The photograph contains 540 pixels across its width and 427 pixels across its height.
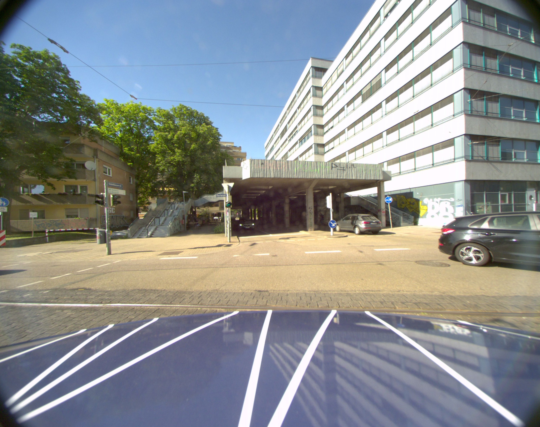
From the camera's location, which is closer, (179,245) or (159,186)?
(179,245)

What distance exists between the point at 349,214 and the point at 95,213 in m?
34.5

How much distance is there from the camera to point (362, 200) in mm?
24844

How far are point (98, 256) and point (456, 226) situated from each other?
14.6 meters

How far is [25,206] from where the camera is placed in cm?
1974

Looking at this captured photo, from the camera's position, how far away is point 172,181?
31.4 meters

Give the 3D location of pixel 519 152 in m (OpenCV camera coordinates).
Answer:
(23.03, -5.81, 17.57)

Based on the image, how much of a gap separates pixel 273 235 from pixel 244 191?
30.7ft

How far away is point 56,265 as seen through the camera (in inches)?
318

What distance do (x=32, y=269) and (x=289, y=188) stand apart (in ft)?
61.0

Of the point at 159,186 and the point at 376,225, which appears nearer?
the point at 376,225

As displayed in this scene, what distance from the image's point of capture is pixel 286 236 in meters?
15.4

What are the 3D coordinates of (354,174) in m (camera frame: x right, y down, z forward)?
(7.37, -3.64, 16.77)

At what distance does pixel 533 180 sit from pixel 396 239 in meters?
17.9

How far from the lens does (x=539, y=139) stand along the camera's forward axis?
1762cm

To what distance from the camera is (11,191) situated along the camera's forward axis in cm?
1766

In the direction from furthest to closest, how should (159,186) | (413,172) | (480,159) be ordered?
(159,186) → (413,172) → (480,159)

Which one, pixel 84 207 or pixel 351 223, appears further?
pixel 84 207

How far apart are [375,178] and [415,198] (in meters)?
6.22

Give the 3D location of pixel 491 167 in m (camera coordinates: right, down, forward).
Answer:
(18.88, -4.08, 16.27)

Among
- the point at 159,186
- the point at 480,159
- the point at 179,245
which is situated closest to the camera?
the point at 179,245

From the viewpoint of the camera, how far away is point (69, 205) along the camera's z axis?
20656 mm

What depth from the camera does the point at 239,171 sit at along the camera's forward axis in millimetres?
15346
